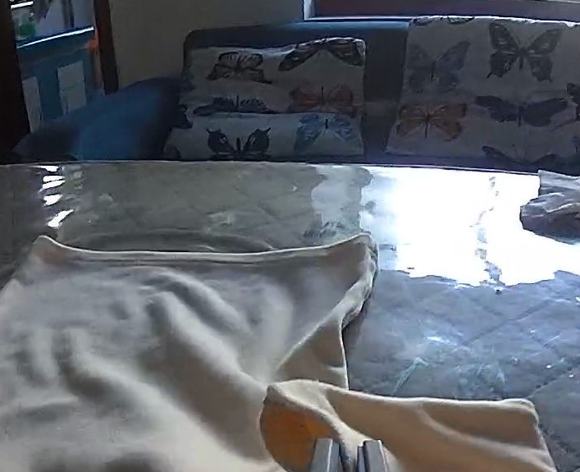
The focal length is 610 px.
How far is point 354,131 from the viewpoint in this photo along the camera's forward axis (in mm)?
1780

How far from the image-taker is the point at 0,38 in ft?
8.35

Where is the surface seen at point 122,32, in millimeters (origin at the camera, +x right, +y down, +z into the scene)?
(-650, -792, 2207)

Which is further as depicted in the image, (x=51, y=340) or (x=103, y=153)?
(x=103, y=153)

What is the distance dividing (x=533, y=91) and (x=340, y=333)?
60.56 inches

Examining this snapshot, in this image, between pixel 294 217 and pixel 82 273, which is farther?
pixel 294 217

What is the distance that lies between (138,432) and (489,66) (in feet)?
5.38

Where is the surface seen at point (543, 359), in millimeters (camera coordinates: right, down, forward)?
(137, 65, 305)

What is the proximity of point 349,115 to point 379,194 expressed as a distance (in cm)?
132.3

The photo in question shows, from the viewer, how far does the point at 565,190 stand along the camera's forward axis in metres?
0.52

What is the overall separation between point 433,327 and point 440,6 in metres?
2.04

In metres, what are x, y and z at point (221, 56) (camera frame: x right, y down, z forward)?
(-0.229, -0.588, 1.927)

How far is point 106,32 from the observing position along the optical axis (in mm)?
2228

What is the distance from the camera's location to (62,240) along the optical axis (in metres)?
0.52

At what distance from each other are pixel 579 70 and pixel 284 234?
4.841ft

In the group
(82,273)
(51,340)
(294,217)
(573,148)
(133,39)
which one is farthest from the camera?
(133,39)

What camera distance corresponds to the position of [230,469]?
25.2 cm

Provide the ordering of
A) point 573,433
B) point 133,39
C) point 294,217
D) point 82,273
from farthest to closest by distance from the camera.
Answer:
point 133,39 > point 294,217 > point 82,273 > point 573,433

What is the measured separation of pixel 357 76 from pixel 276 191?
134.5 cm

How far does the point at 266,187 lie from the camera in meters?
0.59

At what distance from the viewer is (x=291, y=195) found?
564 millimetres

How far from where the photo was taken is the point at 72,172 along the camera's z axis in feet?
2.34

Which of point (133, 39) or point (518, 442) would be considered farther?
point (133, 39)
